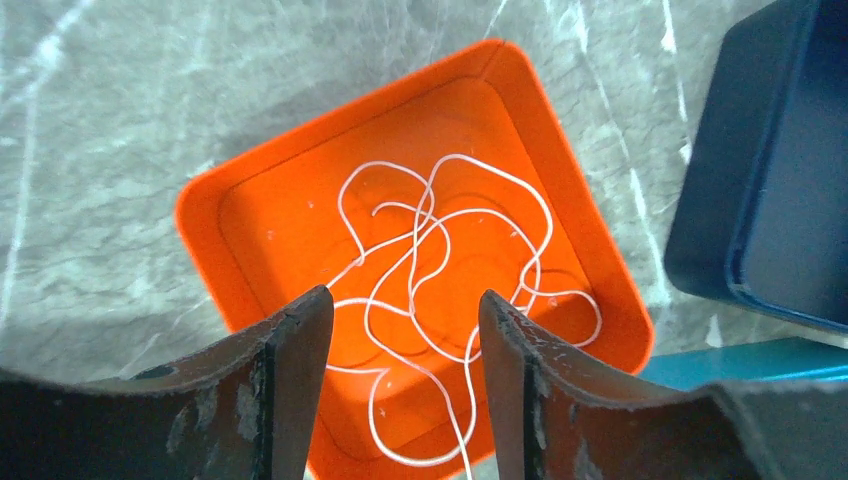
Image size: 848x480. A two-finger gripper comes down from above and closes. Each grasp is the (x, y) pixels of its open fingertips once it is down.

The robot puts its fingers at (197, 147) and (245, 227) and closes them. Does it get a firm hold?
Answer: No

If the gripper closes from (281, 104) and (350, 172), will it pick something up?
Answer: Yes

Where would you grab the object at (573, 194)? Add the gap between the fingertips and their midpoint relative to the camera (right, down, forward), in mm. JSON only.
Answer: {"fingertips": [[334, 87], [420, 131]], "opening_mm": 50, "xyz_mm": [-24, -71, 229]}

